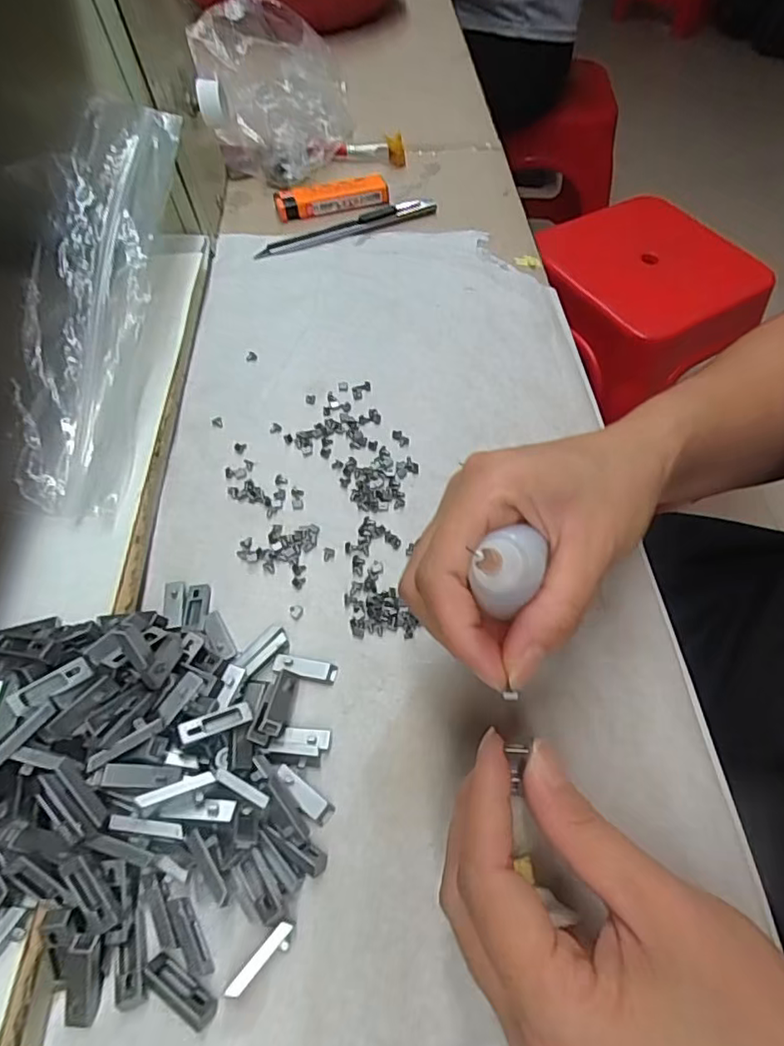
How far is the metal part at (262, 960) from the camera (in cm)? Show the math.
Edges: (292, 923), (230, 1000)
Actual size ≈ 3.1 cm
Apparent size = √((292 - 230)² + (1000 - 923)²) = 99 px
Focal length ≈ 580 px
Distance from the camera = focal length · actual size / apparent size = 580 · 3.1 / 99 = 18.2 cm
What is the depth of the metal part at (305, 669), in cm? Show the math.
Edges: (273, 663), (336, 675)
Actual size ≈ 2.6 cm
Apparent size = √((336 - 273)² + (675 - 663)²) = 64 px
Distance from the camera = focal length · actual size / apparent size = 580 · 2.6 / 64 = 23.6 cm
